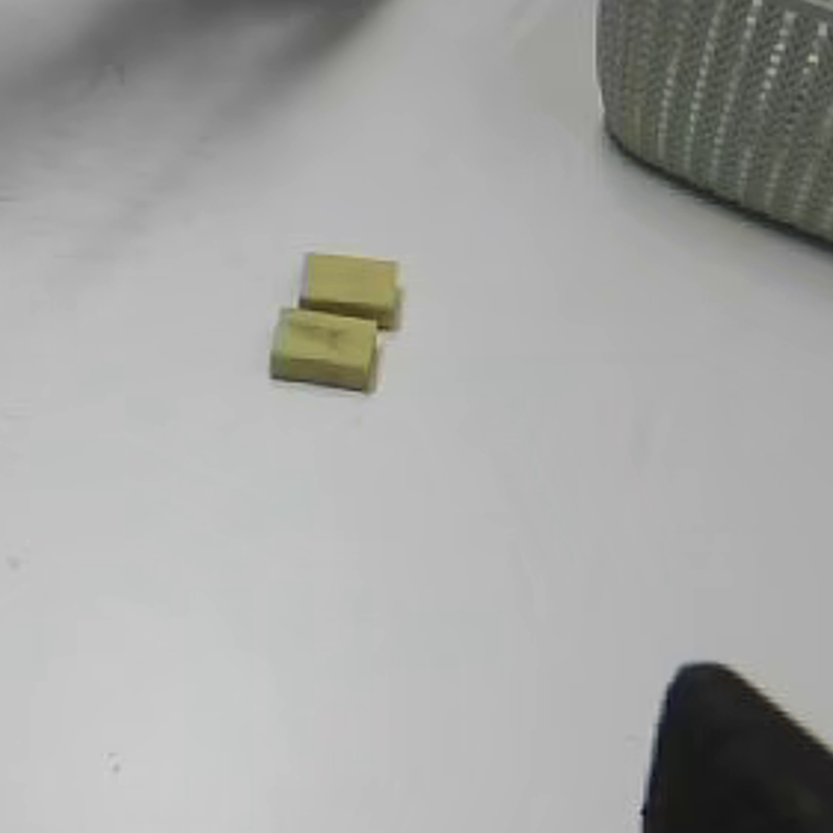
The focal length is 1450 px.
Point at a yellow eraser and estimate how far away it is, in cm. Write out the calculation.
Location: (324, 348)
Endpoints: (272, 342), (378, 357)
Size in the image = √((378 - 272)² + (357 - 342)²) = 107 px
True size ≈ 3.3 cm
Depth = focal length × true size / size in the image = 1450 × 3.3 / 107 = 44.7 cm
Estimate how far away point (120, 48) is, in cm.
54.9
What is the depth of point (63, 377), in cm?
44.7
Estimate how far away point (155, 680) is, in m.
0.383
